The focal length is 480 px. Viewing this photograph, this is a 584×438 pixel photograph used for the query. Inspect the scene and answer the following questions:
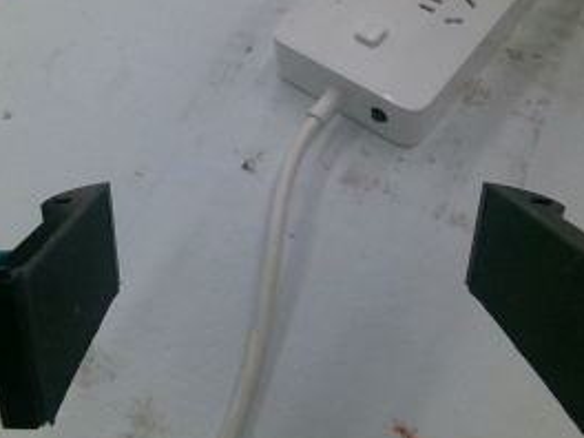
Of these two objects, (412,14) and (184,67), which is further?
(184,67)

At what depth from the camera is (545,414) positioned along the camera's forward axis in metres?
0.179

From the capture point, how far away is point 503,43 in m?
0.248

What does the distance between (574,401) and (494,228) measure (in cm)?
3.5

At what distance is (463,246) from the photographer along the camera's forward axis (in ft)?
0.680

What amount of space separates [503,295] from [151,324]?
0.151 meters

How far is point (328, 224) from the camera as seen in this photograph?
21.8 cm

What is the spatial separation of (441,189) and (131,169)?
0.151 meters

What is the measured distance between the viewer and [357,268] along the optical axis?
207 millimetres

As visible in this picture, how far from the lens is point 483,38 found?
0.218 m

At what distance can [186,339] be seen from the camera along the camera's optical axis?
20.2 cm

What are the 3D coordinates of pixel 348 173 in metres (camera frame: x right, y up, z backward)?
(0.026, 0.021, -0.228)

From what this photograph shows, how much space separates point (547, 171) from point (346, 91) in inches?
3.70

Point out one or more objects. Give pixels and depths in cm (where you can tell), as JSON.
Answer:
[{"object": "cable", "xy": [268, 273]}, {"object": "power strip", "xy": [412, 29], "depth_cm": 22.2}]

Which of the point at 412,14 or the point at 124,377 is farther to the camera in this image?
the point at 412,14

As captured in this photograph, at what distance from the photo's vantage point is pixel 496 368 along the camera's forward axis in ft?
0.613

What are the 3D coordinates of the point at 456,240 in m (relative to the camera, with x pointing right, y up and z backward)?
(0.069, -0.009, -0.209)

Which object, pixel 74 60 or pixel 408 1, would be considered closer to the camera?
pixel 408 1
